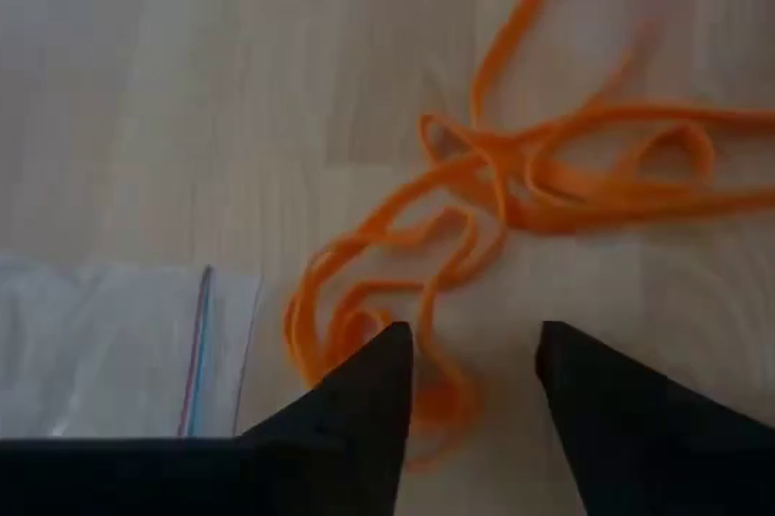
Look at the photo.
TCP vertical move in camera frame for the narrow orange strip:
up
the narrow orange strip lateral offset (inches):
right by 0.8
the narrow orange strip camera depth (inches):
4.2
